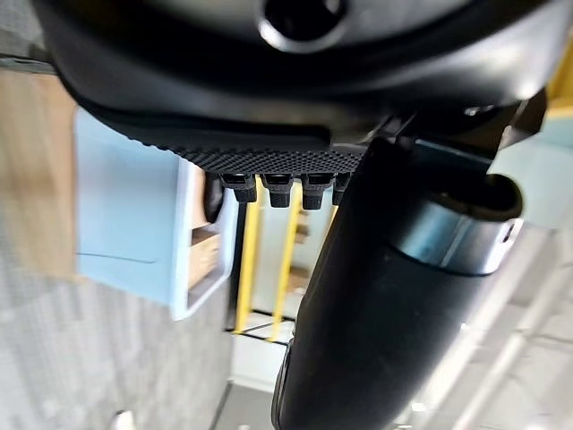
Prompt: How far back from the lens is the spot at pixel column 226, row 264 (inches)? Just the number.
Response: 41.6

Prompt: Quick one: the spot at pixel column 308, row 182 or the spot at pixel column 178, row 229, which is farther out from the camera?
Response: spot at pixel column 178, row 229

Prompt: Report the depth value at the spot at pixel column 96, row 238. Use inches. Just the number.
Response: 27.6

